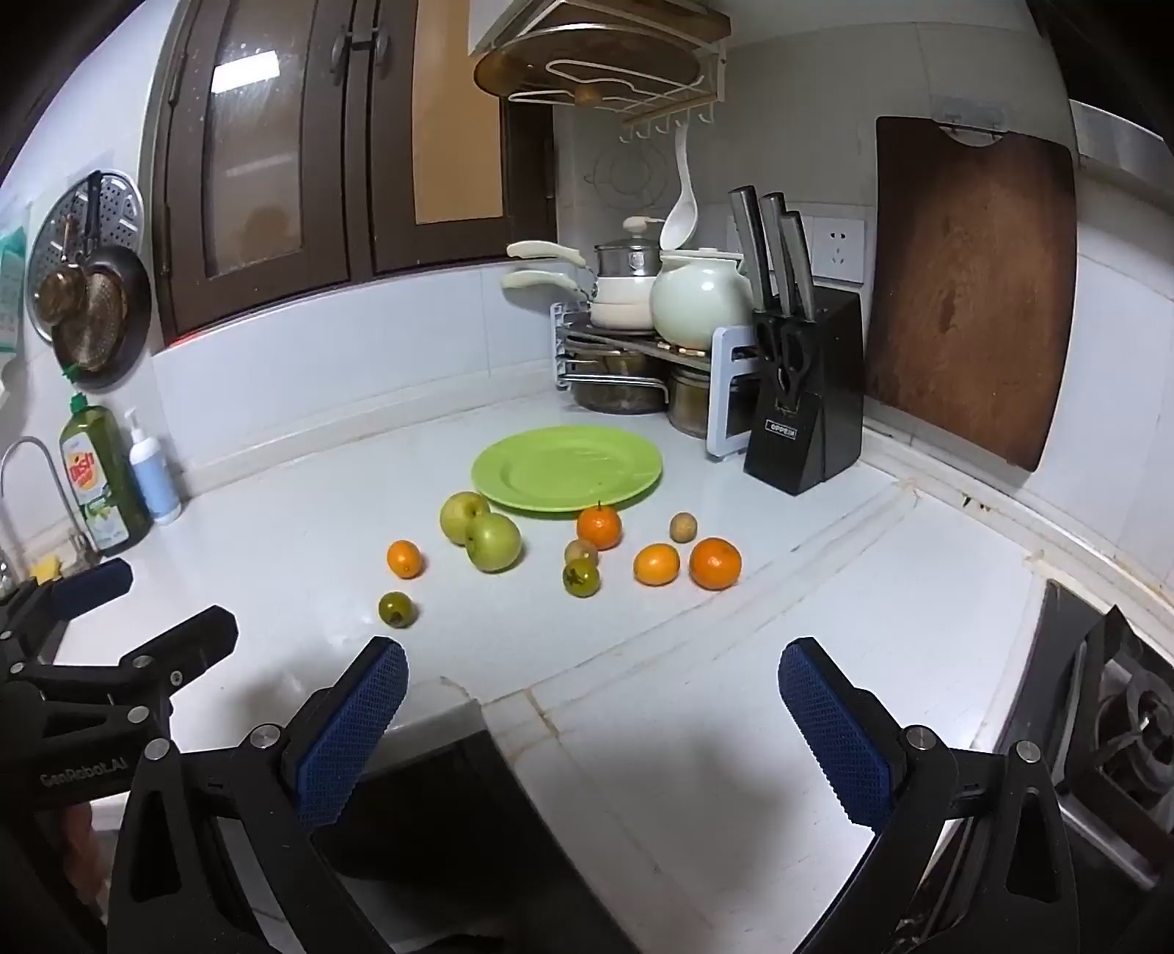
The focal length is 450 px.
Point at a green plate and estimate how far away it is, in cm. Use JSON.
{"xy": [548, 468], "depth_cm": 54.3}
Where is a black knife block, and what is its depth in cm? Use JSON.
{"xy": [800, 445], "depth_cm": 45.7}
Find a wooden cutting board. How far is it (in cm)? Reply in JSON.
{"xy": [968, 349], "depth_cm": 36.2}
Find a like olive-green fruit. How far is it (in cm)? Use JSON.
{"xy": [580, 574], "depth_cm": 34.5}
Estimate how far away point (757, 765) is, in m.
0.220
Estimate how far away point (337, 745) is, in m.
0.069
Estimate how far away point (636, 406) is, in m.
0.708
